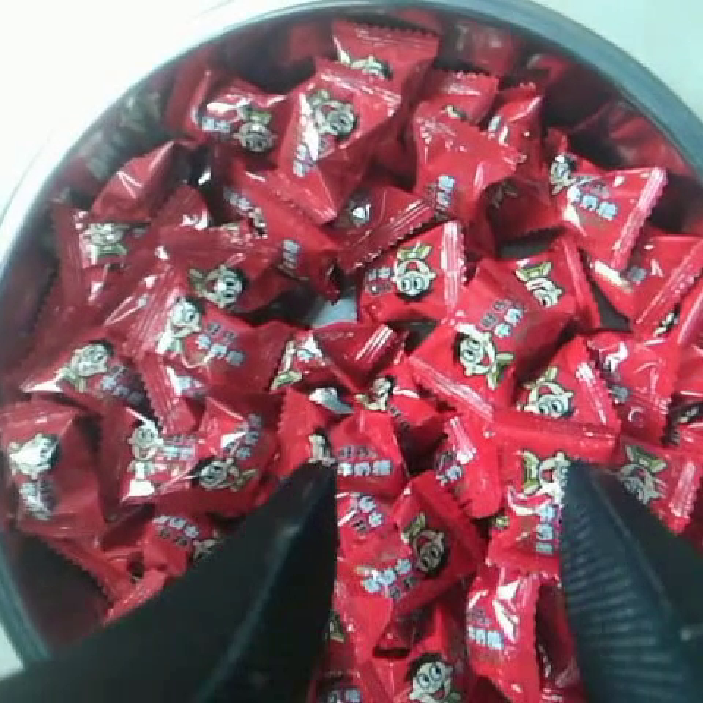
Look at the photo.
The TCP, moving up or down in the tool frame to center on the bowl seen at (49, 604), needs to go 7.9cm down.
